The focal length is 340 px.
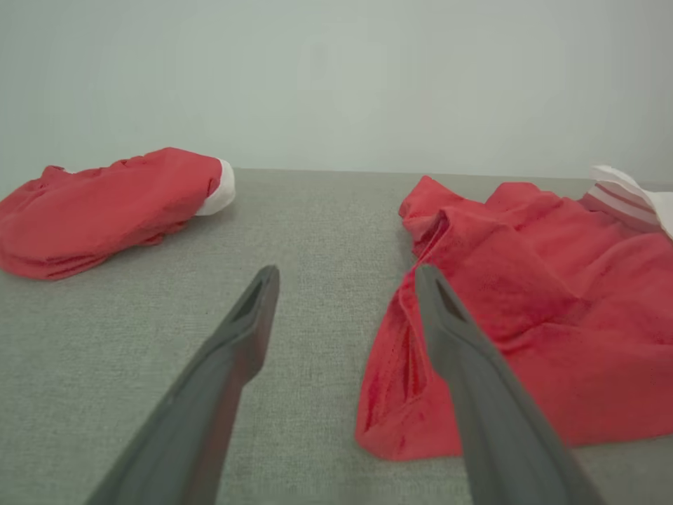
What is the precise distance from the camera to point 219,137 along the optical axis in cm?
60.7

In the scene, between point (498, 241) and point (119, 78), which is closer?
point (498, 241)

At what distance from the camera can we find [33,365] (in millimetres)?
197

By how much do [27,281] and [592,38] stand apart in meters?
0.818

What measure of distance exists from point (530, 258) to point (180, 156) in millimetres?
288

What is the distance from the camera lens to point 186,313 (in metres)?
0.229

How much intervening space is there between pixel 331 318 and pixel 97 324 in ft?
0.509

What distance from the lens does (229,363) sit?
73mm

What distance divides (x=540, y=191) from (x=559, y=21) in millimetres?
400

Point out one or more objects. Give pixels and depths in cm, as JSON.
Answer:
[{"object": "garment", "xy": [594, 309], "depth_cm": 22.3}]

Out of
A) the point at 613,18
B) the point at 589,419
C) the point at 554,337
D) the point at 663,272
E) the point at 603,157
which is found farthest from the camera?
the point at 603,157

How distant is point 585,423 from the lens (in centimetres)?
17.2

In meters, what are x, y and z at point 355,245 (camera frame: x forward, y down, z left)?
(0.291, -0.006, -0.017)

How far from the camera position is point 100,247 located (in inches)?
9.92

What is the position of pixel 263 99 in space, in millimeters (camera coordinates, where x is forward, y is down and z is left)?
(579, -256, 121)

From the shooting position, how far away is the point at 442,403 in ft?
0.585

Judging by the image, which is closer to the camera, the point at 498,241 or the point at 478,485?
the point at 478,485

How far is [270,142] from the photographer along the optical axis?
613 mm
